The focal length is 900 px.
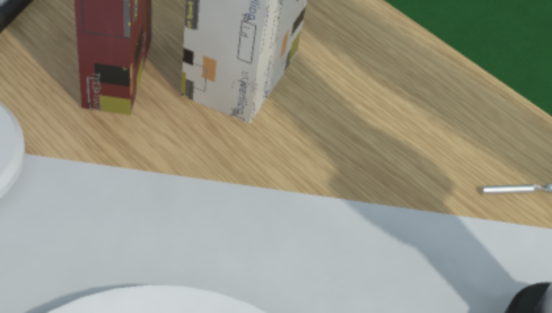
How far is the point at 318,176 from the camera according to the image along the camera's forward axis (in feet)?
2.232

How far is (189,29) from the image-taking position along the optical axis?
0.664 metres

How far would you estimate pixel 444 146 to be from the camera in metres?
0.716

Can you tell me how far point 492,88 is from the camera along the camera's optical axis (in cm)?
76.6

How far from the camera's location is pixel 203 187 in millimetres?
658

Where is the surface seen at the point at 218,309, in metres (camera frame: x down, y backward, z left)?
(0.097, -0.567, 0.036)

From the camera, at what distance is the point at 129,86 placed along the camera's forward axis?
0.674 m

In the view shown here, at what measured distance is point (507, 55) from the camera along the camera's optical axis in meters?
1.936

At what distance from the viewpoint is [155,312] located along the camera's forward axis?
0.563 meters

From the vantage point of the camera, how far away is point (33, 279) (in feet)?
1.932
